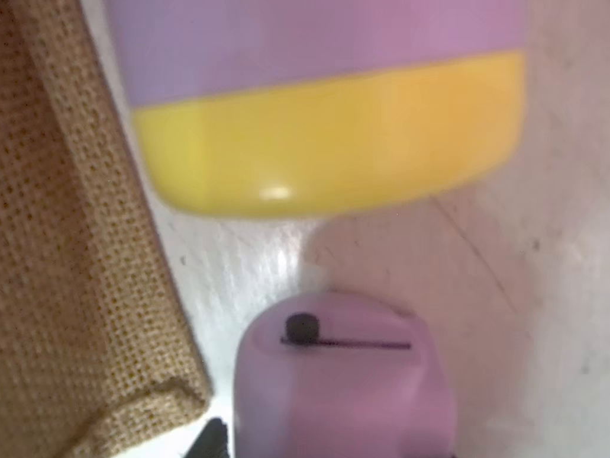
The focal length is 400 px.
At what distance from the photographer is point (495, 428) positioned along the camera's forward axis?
8.9 centimetres

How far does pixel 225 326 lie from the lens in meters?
0.10

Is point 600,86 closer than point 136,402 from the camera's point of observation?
Yes

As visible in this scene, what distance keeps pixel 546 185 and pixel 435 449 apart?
4.5 centimetres

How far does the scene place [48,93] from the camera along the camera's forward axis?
8.0cm

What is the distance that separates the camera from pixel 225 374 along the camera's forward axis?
10.8cm

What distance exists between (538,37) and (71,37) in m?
0.09

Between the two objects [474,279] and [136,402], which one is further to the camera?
[136,402]

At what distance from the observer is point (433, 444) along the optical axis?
6.7 centimetres

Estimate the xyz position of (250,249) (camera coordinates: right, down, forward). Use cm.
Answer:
(-1.2, 0.4, 9.1)

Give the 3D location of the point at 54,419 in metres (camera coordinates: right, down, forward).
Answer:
(-0.052, 0.037, 0.087)

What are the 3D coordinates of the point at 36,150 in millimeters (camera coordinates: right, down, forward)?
(-51, -14, 78)

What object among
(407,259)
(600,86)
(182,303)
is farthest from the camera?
(182,303)

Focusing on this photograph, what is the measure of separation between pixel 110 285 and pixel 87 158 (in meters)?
0.03

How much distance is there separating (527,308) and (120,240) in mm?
87

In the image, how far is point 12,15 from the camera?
0.244 feet

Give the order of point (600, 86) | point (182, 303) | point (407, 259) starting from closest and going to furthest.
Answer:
point (600, 86), point (407, 259), point (182, 303)

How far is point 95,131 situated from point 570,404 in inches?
4.37

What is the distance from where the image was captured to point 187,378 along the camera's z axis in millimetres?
105

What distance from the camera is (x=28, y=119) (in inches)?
3.02

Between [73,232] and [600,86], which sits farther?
[73,232]

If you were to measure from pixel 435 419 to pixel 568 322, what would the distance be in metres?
0.03

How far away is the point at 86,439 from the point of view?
0.10 meters
